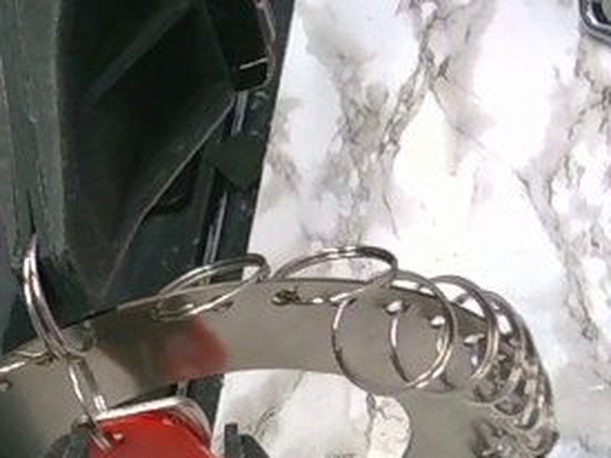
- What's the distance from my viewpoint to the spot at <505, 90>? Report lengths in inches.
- 19.0in
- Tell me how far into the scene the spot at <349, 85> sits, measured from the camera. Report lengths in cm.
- 53.0cm
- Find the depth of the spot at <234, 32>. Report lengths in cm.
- 19.7cm
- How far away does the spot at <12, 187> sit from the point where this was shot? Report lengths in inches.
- 5.5in
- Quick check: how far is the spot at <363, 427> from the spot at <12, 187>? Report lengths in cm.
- 27.8cm
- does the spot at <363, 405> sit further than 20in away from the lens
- no
